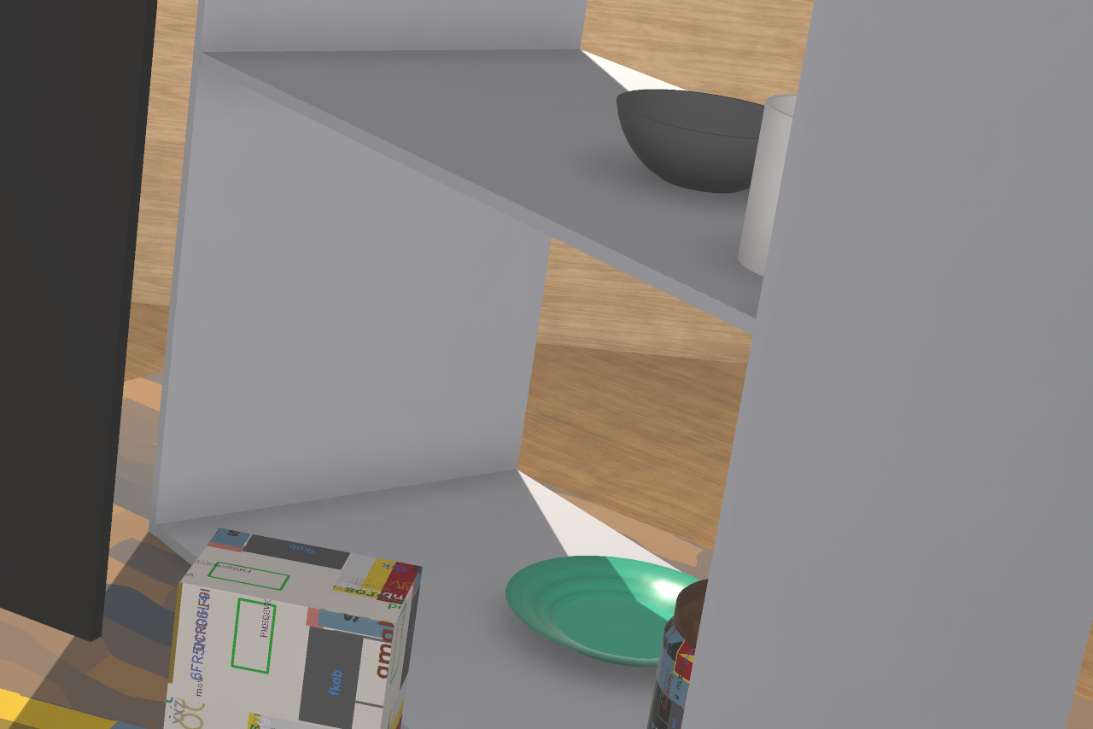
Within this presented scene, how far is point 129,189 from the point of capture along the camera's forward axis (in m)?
1.000

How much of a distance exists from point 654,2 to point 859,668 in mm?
3244

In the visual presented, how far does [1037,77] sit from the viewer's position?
3.459ft

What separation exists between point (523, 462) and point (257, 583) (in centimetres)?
283.1

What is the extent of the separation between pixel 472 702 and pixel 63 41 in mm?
481

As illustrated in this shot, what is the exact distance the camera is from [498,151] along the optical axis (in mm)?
1231

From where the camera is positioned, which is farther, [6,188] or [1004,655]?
[1004,655]

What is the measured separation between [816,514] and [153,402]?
0.756 meters

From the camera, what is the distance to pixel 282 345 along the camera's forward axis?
4.840ft

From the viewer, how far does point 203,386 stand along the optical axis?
4.750ft

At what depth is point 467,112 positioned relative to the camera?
1311 mm

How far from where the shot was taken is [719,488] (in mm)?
3861

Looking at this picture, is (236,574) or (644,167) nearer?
(236,574)

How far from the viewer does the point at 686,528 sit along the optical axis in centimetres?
367.0

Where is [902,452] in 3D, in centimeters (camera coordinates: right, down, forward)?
(17.2, 4.3, 108.9)

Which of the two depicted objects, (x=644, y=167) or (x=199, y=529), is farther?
(x=199, y=529)

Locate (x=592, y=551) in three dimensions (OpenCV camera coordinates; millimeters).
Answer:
(31, 126, 1524)

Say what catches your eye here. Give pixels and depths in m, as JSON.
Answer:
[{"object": "bowl", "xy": [692, 148], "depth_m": 1.179}]
